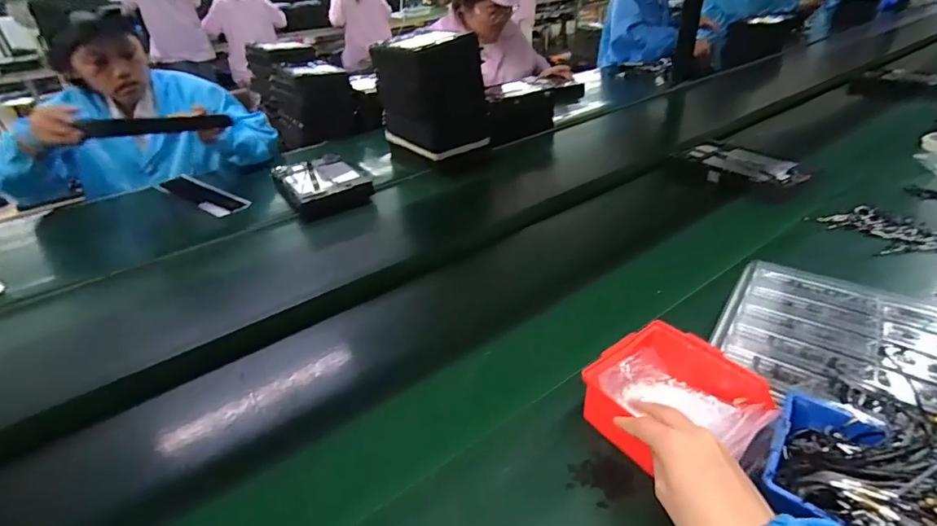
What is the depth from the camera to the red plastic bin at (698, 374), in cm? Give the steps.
Edge pixels: (611, 346), (741, 456)
Physical size across the line of sight ≈ 16.4 cm
Size in the image = √((741 - 611)² + (456 - 346)²) = 170 px
Focal length ≈ 460 px
Distance from the camera = focal length × physical size / size in the image = 460 × 16.4 / 170 = 44.4 cm
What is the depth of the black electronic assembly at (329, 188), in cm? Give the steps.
Edge pixels: (284, 198), (365, 173)
Physical size across the line of sight ≈ 18.5 cm
Size in the image = √((365 - 284)² + (198 - 173)²) = 85 px
Distance from the camera = focal length × physical size / size in the image = 460 × 18.5 / 85 = 100.1 cm
